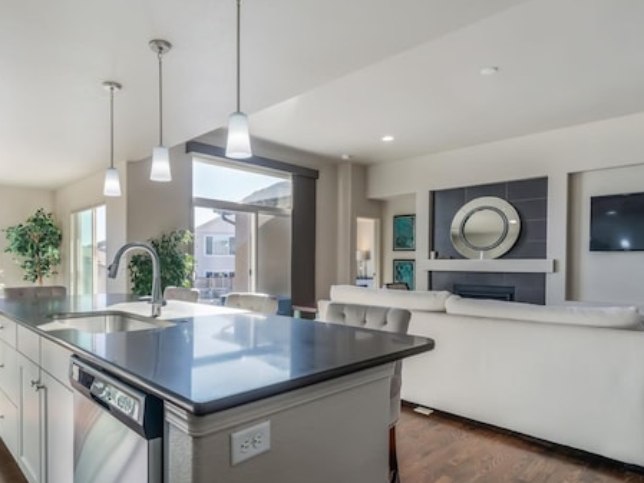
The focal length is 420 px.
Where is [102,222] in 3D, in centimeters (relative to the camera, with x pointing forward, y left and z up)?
(568, 320, 27)

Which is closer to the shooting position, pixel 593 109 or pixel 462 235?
pixel 593 109

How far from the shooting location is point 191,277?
17.7 ft

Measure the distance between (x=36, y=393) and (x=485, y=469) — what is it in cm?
241

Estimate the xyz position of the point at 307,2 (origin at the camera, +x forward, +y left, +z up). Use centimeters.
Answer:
(207, 8, 117)

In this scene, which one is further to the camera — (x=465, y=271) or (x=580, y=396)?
(x=465, y=271)

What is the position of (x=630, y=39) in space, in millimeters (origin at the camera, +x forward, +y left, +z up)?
(3479, -2259, 1497)

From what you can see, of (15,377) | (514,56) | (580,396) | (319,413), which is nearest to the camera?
(319,413)

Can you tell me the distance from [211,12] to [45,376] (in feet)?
6.25

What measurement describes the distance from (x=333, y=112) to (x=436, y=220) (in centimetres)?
300

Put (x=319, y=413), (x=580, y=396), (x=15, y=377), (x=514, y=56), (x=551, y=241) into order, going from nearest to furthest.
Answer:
1. (x=319, y=413)
2. (x=15, y=377)
3. (x=580, y=396)
4. (x=514, y=56)
5. (x=551, y=241)

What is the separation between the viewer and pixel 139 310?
2290mm

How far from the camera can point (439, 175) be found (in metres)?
6.97

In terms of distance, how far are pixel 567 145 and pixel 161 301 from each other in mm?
5633

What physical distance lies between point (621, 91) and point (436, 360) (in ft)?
11.3

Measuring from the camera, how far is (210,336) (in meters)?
1.59

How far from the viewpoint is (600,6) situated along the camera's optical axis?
298 centimetres

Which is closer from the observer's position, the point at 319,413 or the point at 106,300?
the point at 319,413

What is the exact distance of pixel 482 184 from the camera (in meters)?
6.60

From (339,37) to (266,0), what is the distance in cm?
51

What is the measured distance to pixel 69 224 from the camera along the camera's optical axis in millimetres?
6442

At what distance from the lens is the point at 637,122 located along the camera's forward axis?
17.8 feet

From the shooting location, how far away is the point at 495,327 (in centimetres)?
299
